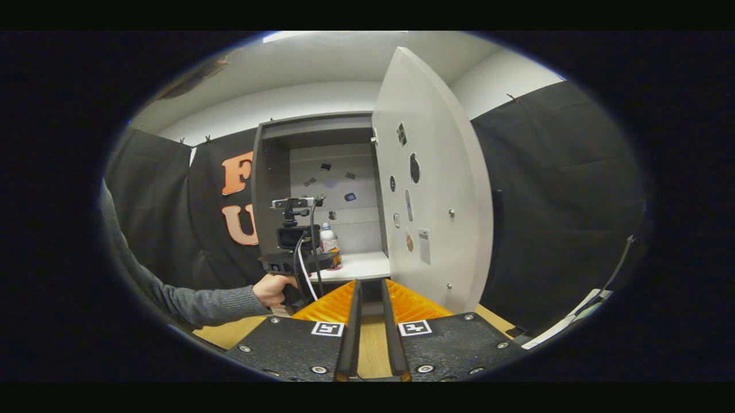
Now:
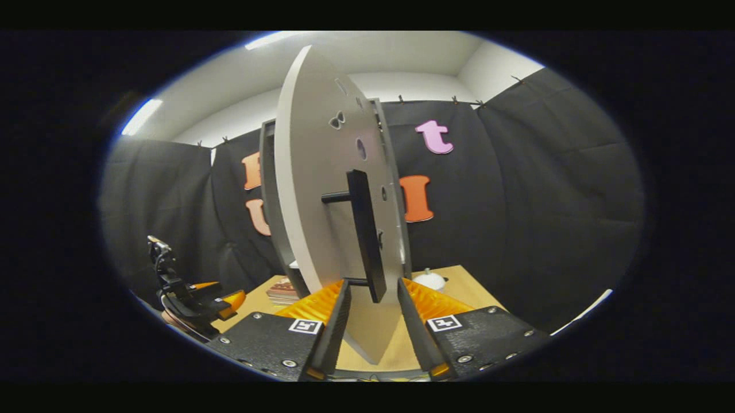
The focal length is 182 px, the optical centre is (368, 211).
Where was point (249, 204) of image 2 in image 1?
[225, 210]
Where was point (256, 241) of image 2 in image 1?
[231, 250]
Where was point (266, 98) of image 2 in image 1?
[254, 99]
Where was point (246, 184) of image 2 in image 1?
[224, 189]
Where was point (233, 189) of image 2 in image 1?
[210, 193]
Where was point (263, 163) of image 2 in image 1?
[255, 167]
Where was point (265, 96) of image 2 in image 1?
[254, 97]
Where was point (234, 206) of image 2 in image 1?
[209, 211]
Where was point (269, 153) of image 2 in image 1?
[264, 156]
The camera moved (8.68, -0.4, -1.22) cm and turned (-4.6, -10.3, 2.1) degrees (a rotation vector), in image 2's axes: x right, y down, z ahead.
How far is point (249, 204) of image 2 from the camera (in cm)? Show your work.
In image 1: (225, 210)
Lens distortion: too large to triangulate
Depth ≈ 105.8 cm
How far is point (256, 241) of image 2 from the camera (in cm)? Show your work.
In image 1: (231, 250)
Lens distortion: too large to triangulate
Depth ≈ 108.4 cm
